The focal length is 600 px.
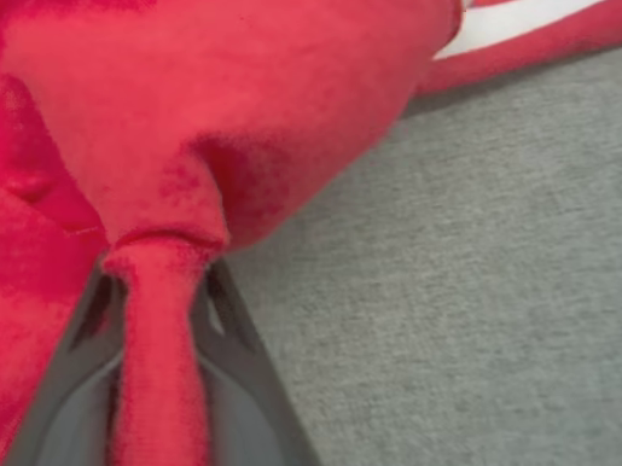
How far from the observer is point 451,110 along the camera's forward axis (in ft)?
0.53

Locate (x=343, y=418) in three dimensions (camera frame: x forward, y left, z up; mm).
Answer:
(125, -6, -36)

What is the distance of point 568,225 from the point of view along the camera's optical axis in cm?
14.7

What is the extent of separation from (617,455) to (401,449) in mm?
37

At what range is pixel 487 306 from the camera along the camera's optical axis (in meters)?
0.14

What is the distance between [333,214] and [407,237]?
16 mm

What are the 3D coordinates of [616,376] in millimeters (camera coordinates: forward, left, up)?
(133, -56, -27)

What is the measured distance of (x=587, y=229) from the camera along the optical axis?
0.480ft

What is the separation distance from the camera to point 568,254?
0.471ft

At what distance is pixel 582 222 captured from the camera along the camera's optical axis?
14.7cm

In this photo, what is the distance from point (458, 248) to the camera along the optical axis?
14.3cm

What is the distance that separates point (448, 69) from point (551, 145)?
0.094 ft

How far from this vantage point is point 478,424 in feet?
0.42

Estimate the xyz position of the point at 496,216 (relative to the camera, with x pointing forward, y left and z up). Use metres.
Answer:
(0.147, -0.039, 0.004)

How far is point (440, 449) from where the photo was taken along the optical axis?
0.12 metres

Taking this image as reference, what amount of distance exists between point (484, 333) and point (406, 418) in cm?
2.4

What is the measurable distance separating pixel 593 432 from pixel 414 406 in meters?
0.03
